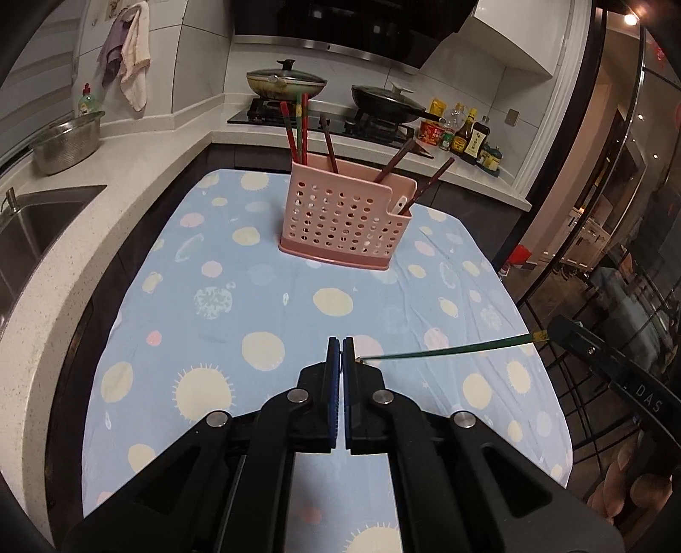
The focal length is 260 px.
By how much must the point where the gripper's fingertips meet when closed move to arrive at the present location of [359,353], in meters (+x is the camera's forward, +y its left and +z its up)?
(0.177, -0.023, -0.059)

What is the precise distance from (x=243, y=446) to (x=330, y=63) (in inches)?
54.65

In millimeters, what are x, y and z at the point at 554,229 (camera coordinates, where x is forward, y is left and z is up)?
(1906, -2097, 461)

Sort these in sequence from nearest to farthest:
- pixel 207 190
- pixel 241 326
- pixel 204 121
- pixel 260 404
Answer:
pixel 260 404 → pixel 241 326 → pixel 207 190 → pixel 204 121

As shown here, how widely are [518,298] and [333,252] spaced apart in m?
2.056

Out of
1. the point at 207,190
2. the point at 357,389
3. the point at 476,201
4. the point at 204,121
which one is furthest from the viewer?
the point at 476,201

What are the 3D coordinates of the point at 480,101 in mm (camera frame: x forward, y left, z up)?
(1105, -807, 1007)

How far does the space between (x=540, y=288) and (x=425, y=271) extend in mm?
2500

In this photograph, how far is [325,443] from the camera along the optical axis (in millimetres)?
65

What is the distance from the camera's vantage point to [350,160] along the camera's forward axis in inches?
30.50

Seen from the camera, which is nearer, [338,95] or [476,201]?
[476,201]

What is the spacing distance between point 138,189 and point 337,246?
0.368 metres

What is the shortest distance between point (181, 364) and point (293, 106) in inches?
39.44

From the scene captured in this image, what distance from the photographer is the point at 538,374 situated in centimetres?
34.3

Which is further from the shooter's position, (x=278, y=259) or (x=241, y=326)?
(x=278, y=259)

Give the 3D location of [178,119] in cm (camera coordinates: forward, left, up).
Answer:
(59.5, 50.9, 49.0)

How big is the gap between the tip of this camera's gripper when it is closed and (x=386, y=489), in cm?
19.2

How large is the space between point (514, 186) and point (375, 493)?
4.398 feet

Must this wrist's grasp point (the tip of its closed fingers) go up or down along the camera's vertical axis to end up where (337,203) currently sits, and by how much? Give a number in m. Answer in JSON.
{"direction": "up", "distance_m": 0.133}

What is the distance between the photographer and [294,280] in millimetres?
364

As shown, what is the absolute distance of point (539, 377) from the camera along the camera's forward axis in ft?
1.111

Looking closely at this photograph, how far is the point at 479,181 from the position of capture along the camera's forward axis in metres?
0.871

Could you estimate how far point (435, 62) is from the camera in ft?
3.134

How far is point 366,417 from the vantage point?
0.238ft

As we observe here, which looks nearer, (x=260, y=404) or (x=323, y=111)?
(x=260, y=404)

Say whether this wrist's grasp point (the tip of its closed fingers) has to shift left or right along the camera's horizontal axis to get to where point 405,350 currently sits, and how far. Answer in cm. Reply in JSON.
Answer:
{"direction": "right", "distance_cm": 8.4}

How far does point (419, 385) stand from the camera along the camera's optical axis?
0.291 meters
